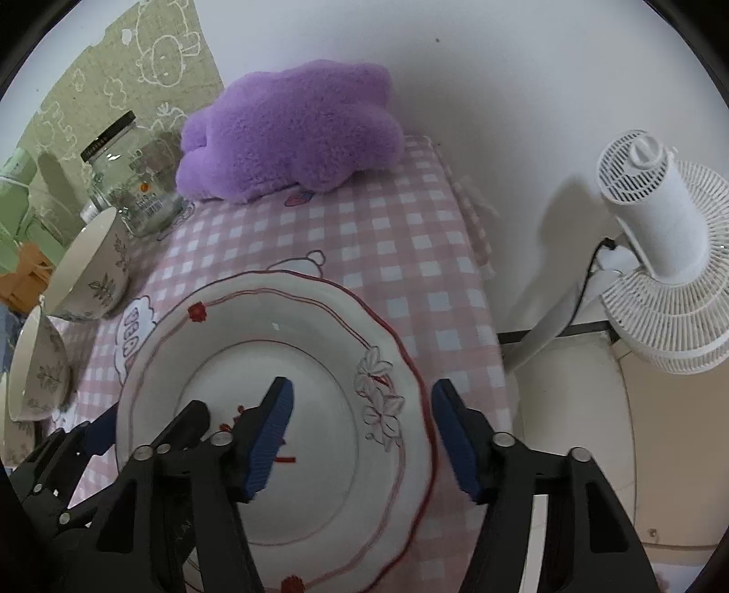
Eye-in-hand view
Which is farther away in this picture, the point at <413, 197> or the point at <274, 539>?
The point at <413, 197>
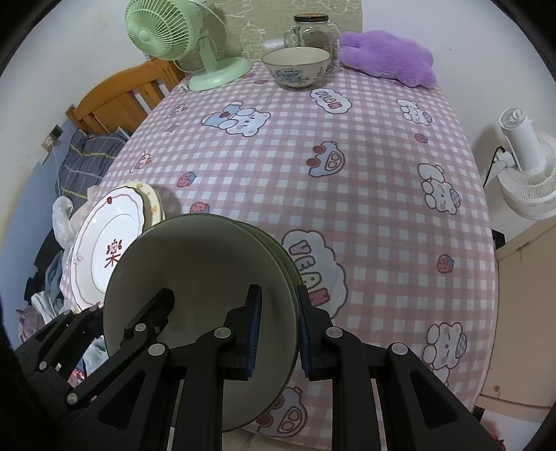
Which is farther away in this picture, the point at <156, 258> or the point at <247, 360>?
The point at <156, 258>
